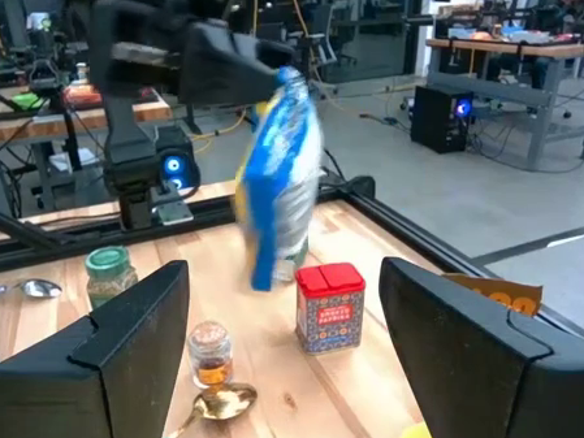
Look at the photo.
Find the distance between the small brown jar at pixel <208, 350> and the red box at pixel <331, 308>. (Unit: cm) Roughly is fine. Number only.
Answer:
13
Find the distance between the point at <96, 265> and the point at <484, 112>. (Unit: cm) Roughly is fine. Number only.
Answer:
360
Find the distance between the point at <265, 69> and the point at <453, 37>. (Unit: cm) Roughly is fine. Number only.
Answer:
368
